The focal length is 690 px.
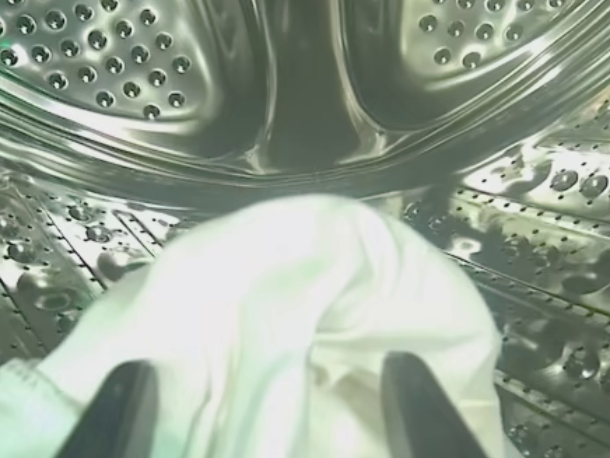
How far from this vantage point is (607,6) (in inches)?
14.37

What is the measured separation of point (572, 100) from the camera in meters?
0.376

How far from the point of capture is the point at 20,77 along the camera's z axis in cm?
38.2

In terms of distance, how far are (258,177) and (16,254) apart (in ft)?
0.483

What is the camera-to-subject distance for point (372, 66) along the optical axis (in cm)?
38.3

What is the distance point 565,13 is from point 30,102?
0.297 meters

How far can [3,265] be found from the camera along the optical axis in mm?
328

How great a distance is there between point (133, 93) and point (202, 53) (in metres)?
0.048

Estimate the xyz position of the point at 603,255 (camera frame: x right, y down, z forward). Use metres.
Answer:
(0.133, 0.012, 0.315)

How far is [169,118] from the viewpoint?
0.403 meters

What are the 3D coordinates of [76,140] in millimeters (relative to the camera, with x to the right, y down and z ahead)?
(-134, -51, 399)

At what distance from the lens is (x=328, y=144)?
0.412 m

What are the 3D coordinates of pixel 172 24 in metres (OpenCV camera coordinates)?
(-0.072, -0.109, 0.371)

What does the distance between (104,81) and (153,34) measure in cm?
4.1

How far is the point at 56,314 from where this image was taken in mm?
317

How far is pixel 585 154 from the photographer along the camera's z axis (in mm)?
353

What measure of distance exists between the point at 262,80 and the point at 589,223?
186mm

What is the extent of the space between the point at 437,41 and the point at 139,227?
19.3cm
